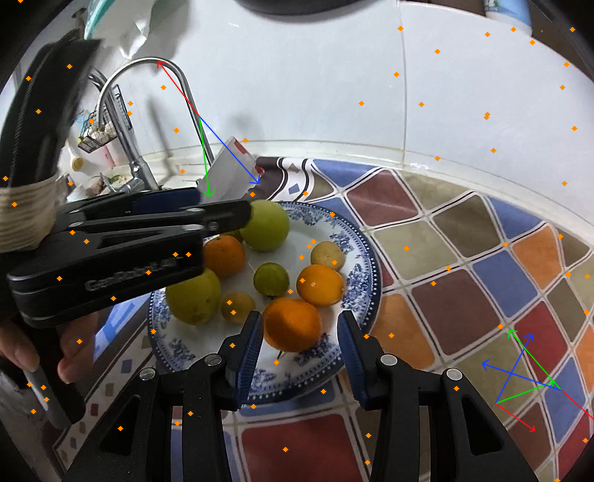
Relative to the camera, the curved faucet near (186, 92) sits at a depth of 19.1 centimeters.
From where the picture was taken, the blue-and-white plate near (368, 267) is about 18.4 centimeters away.
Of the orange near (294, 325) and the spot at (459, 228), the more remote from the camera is the spot at (459, 228).
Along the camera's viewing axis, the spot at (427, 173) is 22.0 centimeters out.
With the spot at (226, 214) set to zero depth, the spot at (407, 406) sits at -7.5 centimeters.
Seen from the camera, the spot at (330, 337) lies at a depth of 15.1 centimeters.
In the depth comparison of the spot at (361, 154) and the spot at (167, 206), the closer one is the spot at (167, 206).
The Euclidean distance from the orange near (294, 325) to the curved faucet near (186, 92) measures 26.9 centimeters.
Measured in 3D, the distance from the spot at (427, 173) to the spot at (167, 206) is 26.0 centimeters.
